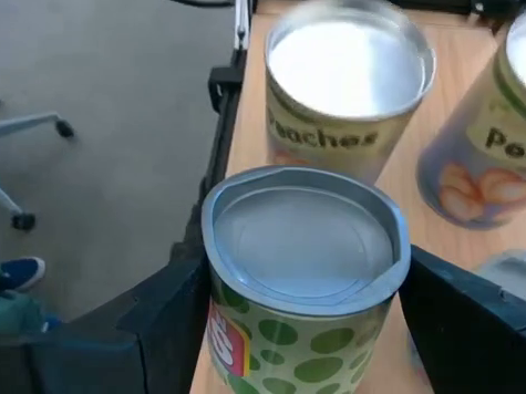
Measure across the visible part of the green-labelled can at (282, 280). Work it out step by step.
Physical span ~ 4.8 cm
Edges: (212, 280), (404, 280)
Span in pixels = 404 - 212 = 192 px
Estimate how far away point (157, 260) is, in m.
1.191
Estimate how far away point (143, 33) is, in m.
1.657
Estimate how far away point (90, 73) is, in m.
1.553
